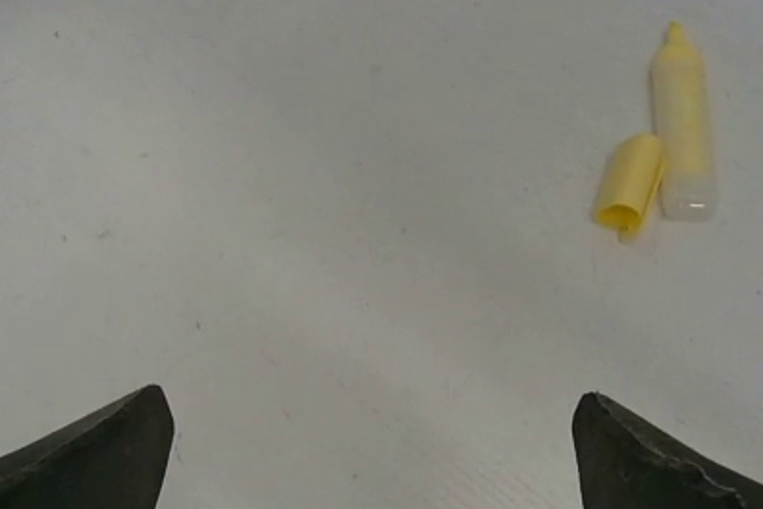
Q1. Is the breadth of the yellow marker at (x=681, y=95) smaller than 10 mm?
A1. nope

